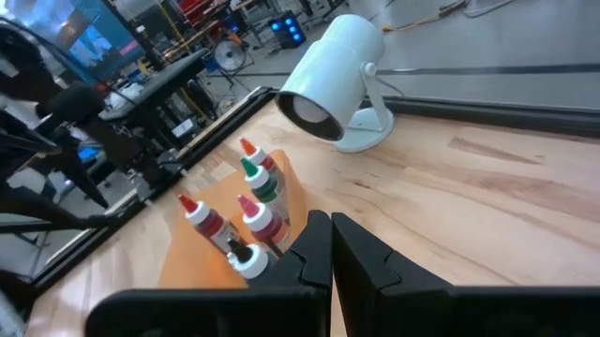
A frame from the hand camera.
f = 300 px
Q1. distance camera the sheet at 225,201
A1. 49cm

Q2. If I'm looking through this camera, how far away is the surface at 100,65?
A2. 120cm

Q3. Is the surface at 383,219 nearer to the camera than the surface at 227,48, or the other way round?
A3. the surface at 383,219

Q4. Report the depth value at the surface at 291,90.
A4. 39cm

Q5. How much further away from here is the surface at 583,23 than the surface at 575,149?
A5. 155cm

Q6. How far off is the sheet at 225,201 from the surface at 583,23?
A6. 247cm

